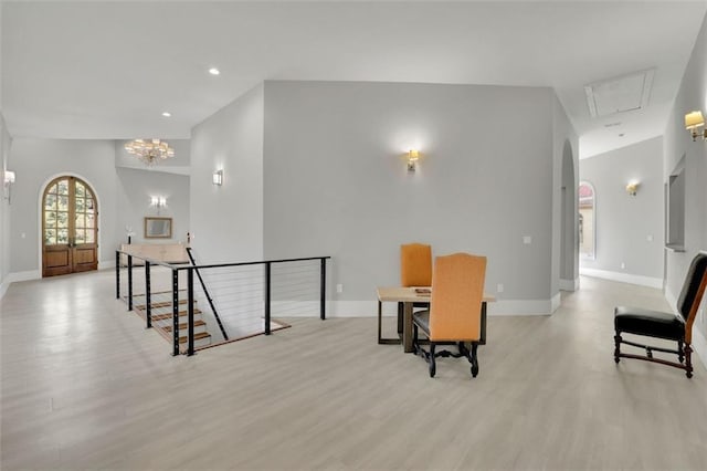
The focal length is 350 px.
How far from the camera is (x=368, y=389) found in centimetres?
279

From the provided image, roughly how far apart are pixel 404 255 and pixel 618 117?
520 centimetres

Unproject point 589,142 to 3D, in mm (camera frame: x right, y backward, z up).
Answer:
(5443, -7980, 2154)

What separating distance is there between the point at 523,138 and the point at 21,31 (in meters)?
6.21

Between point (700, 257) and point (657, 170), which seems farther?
point (657, 170)

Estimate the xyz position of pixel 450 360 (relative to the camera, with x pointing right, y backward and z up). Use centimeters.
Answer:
(96, -342, -124)

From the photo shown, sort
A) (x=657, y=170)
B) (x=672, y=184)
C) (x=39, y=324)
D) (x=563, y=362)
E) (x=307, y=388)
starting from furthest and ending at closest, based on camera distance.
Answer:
(x=657, y=170)
(x=672, y=184)
(x=39, y=324)
(x=563, y=362)
(x=307, y=388)

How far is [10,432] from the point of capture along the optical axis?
2217 mm

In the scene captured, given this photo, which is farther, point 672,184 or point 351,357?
point 672,184

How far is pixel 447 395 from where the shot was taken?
2713 mm

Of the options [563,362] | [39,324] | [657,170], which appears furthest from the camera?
[657,170]

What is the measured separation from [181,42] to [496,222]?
4.65m

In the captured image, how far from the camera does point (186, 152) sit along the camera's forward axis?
10562 mm

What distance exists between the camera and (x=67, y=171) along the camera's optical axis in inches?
377

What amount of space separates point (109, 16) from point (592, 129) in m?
8.06

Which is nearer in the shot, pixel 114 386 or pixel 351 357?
pixel 114 386

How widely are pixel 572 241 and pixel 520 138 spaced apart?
373cm

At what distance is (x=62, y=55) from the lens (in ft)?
13.5

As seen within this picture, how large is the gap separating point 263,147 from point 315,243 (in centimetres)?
156

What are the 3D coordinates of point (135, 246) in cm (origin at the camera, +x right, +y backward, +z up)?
(-680, -1078, -33)

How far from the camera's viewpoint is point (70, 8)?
3262mm

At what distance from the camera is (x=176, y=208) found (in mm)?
12219

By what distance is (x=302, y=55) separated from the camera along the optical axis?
13.7 ft
